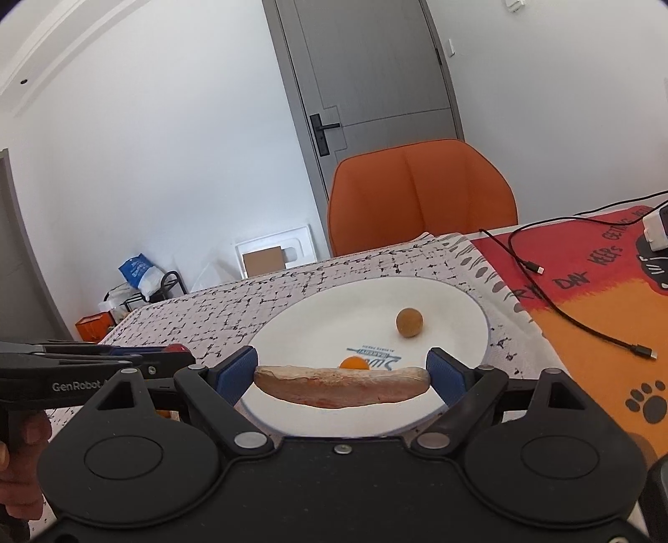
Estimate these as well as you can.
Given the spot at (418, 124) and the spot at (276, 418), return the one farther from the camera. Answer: That's the spot at (418, 124).
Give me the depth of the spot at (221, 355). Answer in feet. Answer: It's 1.1 ft away.
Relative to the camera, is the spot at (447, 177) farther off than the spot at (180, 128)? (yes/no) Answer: No.
